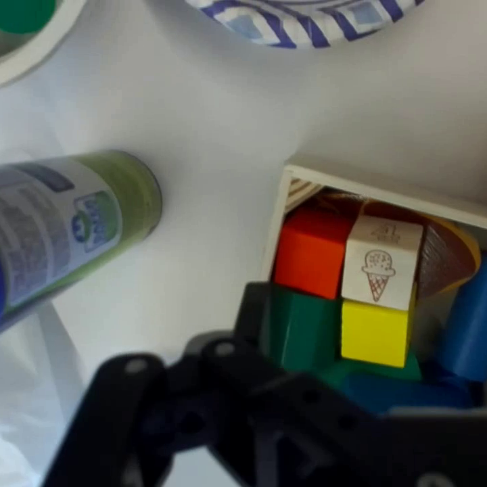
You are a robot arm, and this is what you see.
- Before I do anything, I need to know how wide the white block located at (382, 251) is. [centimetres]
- To grasp the white block located at (382, 251), the gripper must open about 3.0 cm.
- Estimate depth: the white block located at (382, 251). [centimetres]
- In this image, the depth of the white block located at (382, 251) is roughly 20.9 cm.
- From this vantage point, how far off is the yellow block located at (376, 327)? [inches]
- Relative to the camera, the yellow block located at (376, 327) sits at a depth of 8.7 in.
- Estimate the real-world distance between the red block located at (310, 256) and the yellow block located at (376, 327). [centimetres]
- The Euclidean distance from the red block located at (310, 256) to the yellow block located at (376, 327) measures 4.4 cm.
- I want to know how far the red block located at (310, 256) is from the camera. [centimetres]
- The depth of the red block located at (310, 256) is 21.6 cm.
